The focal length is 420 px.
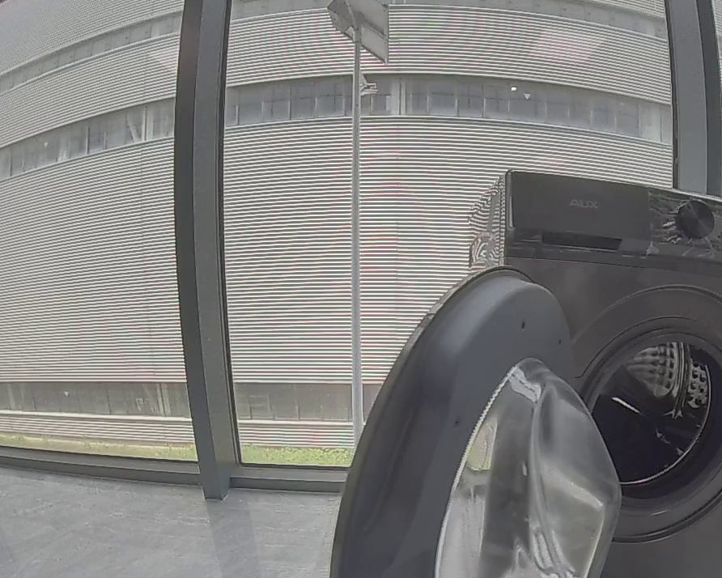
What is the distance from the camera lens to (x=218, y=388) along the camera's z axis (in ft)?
4.069

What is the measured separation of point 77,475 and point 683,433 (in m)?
1.900

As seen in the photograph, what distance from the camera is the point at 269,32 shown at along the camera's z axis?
127.4 cm

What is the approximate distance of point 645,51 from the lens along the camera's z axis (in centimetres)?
113.9

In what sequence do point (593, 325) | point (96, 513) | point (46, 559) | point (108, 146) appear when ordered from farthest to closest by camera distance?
point (108, 146)
point (96, 513)
point (46, 559)
point (593, 325)

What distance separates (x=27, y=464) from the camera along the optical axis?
1.367m

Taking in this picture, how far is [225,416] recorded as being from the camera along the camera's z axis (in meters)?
1.273

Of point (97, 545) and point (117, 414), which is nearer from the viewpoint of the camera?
point (97, 545)

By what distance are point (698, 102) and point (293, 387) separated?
1.524 metres

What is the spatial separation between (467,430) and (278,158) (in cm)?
116.7

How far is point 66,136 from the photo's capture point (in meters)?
1.348

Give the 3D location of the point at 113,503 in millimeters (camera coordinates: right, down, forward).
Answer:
(-824, 647, 1140)

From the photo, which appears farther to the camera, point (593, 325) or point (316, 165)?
point (316, 165)

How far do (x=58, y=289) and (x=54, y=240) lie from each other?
0.572ft

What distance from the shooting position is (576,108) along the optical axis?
1174mm

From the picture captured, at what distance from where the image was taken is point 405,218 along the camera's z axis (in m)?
1.245

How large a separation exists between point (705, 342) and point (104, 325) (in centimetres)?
166.9

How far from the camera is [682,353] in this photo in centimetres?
59.2

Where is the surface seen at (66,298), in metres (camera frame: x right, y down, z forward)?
(-1.063, -0.015, 1.385)

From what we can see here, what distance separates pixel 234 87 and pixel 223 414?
3.361 feet

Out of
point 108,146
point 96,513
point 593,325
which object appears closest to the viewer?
point 593,325

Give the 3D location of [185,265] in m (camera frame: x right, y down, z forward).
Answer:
(-0.488, -0.080, 1.163)

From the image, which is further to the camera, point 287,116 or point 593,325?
point 287,116
